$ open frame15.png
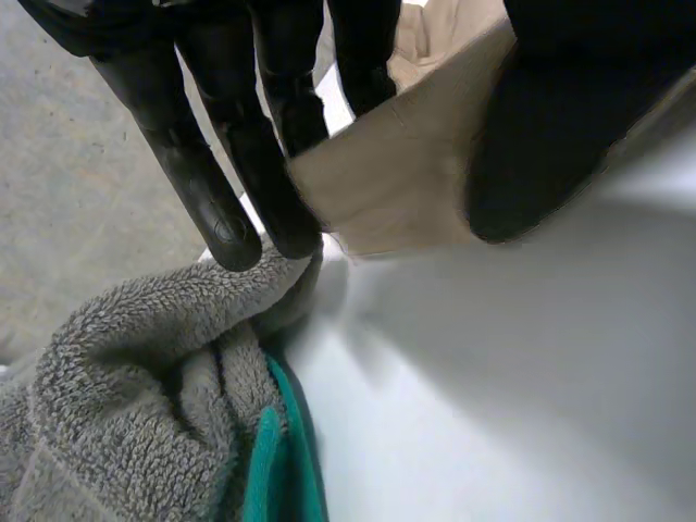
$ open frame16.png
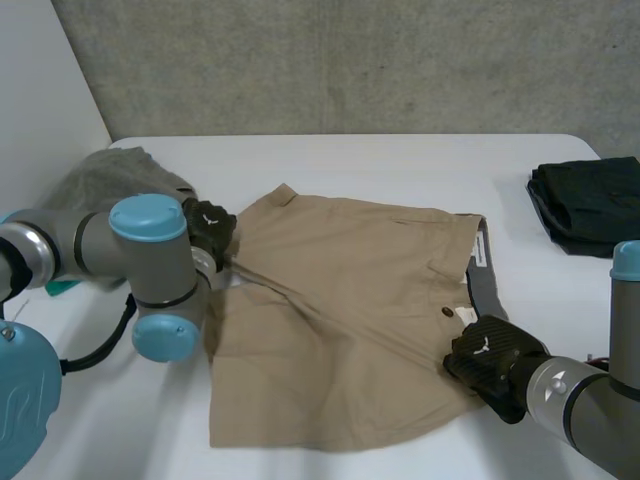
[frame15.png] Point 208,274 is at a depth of 17cm.
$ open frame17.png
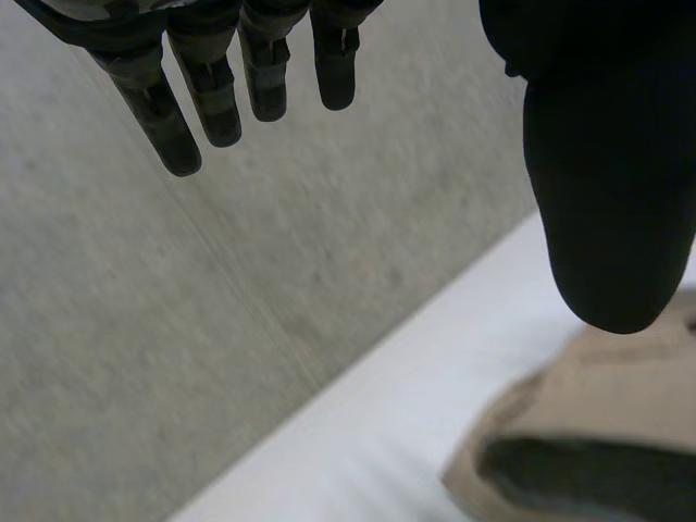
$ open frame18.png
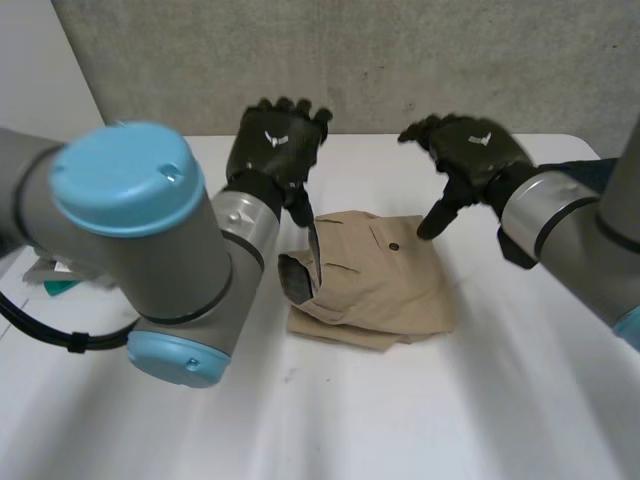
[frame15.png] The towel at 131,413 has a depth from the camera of 14cm.
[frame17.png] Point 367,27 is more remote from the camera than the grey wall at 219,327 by 11cm.
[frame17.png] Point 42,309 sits 54cm from the camera.
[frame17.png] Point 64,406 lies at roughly 54cm from the camera.
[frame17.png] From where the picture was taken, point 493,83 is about 82cm away.
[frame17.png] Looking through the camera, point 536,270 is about 59cm away.
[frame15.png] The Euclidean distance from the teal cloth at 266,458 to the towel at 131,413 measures 5cm.
